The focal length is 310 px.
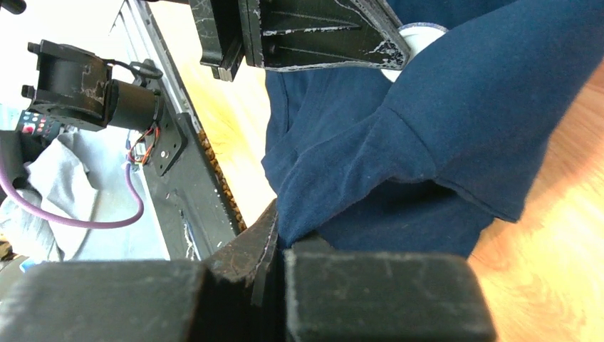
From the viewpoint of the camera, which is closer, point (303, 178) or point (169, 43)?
point (303, 178)

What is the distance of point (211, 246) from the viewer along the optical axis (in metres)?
0.340

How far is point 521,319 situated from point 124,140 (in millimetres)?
560

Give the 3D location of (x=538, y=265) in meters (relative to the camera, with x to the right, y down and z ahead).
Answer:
(0.129, 0.052, 0.163)

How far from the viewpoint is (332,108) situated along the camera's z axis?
24.3 cm

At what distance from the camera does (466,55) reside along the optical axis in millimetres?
119

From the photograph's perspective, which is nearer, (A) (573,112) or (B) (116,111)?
(A) (573,112)

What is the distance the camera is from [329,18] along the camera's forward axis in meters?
0.149

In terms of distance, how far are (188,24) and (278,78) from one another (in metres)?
0.227

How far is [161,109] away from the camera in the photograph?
42.7cm

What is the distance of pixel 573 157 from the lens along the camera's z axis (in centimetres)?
15.9

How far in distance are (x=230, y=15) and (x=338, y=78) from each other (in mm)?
124

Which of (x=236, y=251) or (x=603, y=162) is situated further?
(x=603, y=162)

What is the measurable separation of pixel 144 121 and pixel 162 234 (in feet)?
0.518

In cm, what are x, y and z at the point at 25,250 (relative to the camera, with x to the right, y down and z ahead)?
(-51.2, 15.2, 56.7)

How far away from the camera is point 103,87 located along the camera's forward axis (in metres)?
0.367

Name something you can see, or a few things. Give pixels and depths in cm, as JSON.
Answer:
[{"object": "brooch", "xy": [420, 37], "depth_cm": 15.4}]

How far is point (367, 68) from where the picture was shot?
22.6cm
